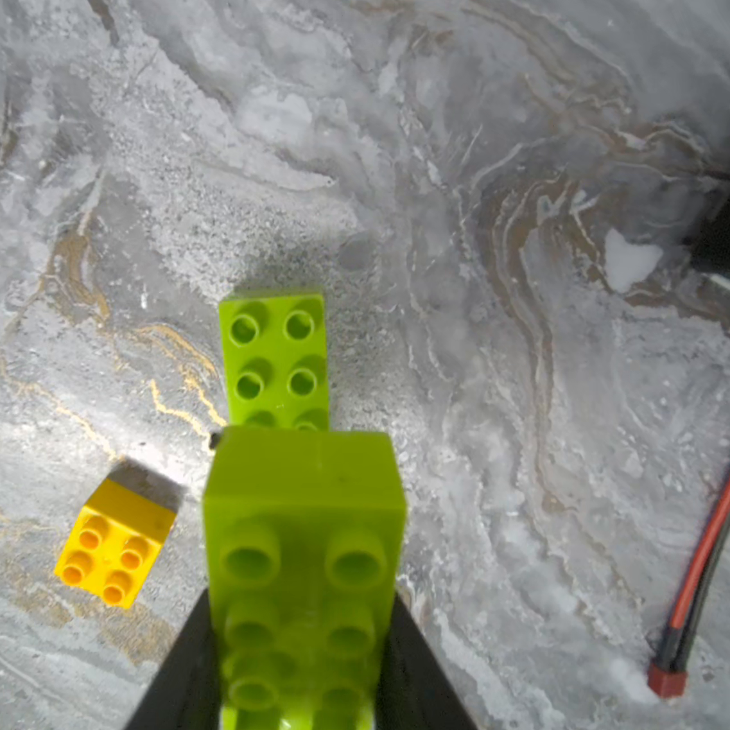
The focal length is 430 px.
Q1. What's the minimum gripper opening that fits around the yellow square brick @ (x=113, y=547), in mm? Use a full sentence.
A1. To grasp the yellow square brick @ (x=113, y=547), the gripper must open about 31 millimetres.

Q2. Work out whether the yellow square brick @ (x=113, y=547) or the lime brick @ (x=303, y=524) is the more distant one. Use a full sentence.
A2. Comparing how far the yellow square brick @ (x=113, y=547) and the lime brick @ (x=303, y=524) are from the camera, the farther is the yellow square brick.

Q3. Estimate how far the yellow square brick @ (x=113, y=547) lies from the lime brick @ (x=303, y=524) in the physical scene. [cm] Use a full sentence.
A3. Going straight from the lime brick @ (x=303, y=524) to the yellow square brick @ (x=113, y=547) covers 12.1 centimetres.

